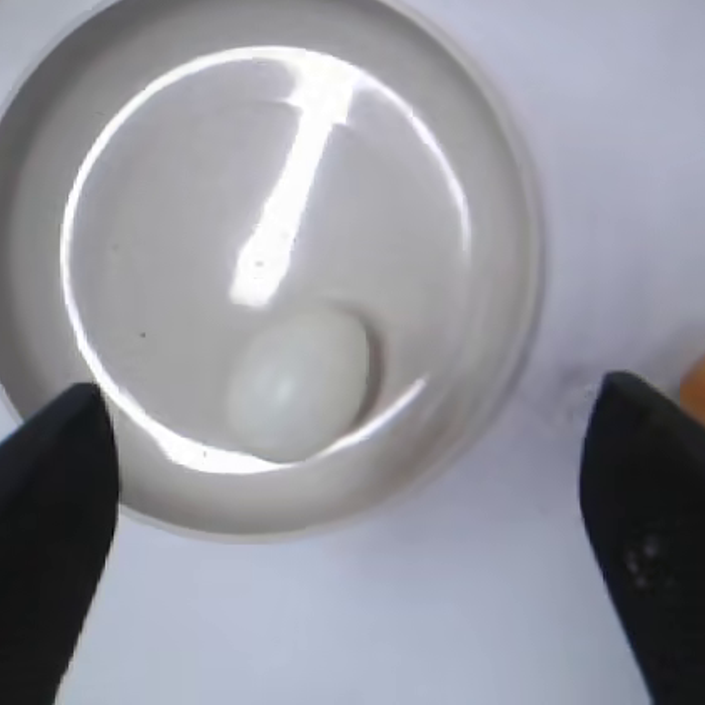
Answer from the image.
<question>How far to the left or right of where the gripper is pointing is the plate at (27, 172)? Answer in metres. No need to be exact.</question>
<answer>left 0.13 metres</answer>
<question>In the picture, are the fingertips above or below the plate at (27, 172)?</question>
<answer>below</answer>
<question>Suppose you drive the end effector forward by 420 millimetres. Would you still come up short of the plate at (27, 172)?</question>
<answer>no</answer>
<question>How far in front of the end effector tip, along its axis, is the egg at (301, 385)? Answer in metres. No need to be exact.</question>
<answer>0.14 metres</answer>
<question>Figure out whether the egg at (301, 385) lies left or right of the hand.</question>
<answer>left</answer>
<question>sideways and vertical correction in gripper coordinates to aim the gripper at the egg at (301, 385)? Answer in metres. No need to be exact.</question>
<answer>left 0.02 metres and down 0.08 metres</answer>
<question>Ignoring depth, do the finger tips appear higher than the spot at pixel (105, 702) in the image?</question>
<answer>yes</answer>
